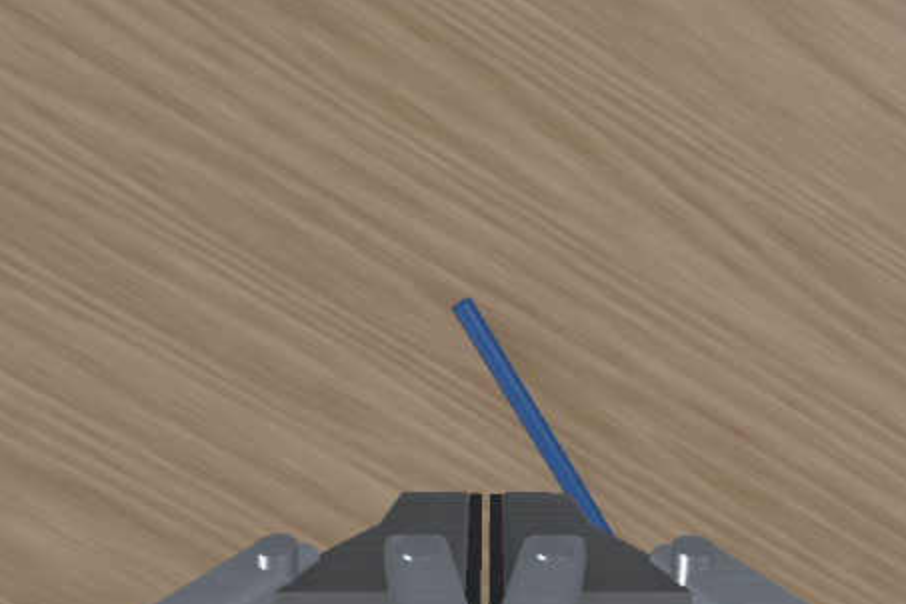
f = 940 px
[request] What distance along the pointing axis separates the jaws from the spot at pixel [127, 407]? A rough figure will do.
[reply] 5 cm
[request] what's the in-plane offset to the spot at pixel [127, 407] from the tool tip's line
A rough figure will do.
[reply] 7 cm to the left / 0 cm up
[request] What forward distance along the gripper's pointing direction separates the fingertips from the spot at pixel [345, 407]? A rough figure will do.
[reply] 5 cm
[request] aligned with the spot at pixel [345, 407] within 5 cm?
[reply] yep
